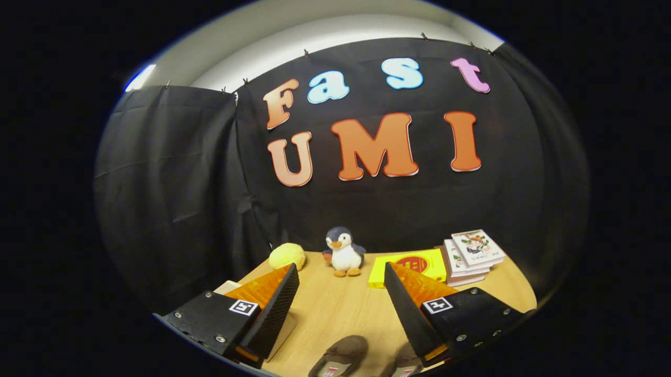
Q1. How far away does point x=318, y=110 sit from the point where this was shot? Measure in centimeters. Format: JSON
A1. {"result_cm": 76.4}

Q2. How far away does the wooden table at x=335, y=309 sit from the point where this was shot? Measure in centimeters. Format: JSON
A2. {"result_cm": 42.7}

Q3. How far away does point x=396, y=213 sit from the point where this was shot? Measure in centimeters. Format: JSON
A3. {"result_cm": 77.5}

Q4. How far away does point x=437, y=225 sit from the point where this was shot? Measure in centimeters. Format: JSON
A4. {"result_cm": 71.2}

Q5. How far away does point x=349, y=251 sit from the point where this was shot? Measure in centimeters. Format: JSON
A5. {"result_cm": 63.4}

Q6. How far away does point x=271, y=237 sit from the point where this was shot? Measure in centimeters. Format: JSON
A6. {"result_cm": 115.1}

